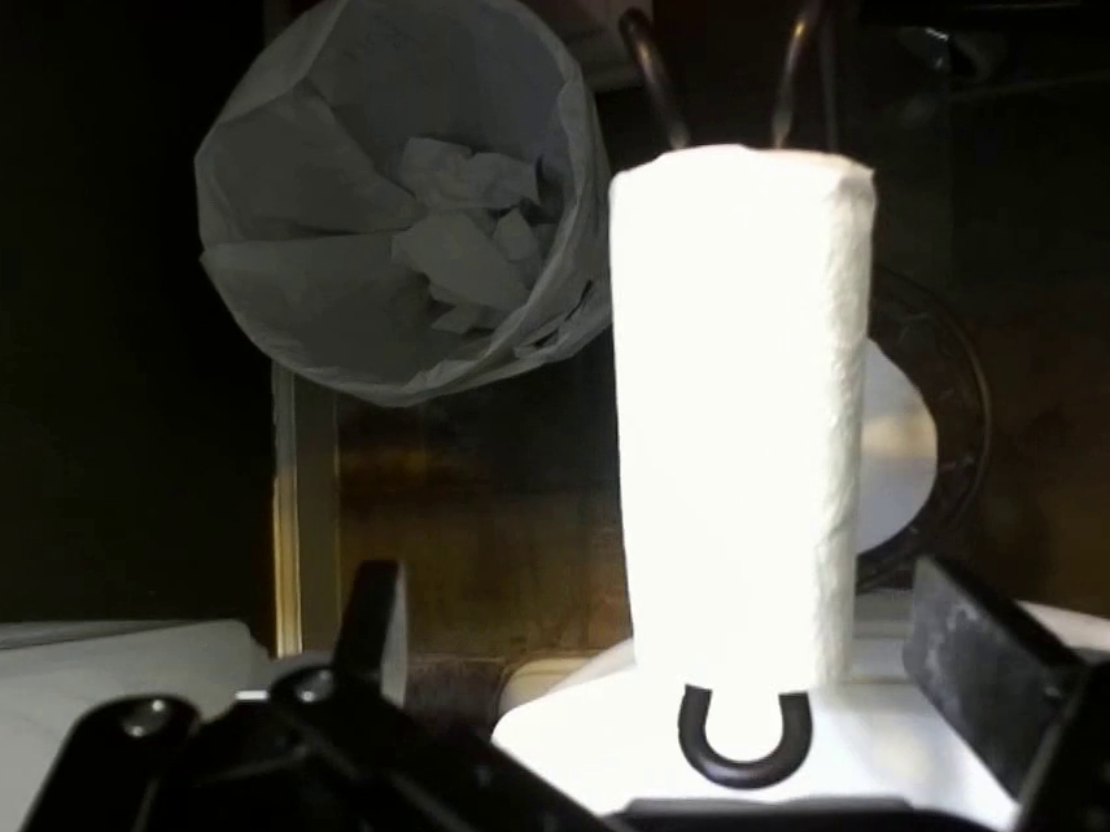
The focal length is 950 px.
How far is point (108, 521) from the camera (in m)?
0.692
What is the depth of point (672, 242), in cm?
22.3
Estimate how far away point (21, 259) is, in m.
0.622
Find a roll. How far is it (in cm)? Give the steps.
Location: (741, 222)
Opposite edges: (716, 690), (745, 147)
Apparent size = √((745 − 716)² + (690 − 147)²) = 544 px
Real size ≈ 12.6 cm
Depth = focal length × real size / apparent size = 950 × 12.6 / 544 = 22.0 cm
